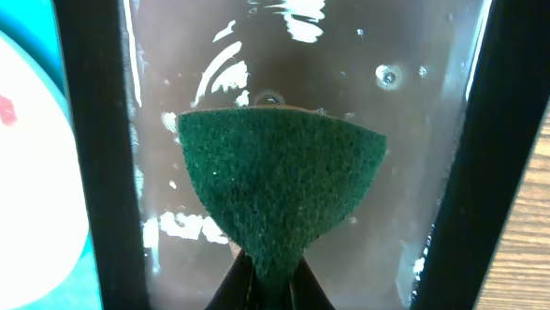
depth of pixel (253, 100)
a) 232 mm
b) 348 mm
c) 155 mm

c

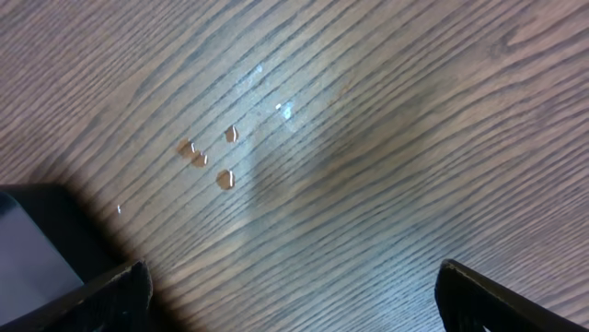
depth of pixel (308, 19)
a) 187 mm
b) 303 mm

a

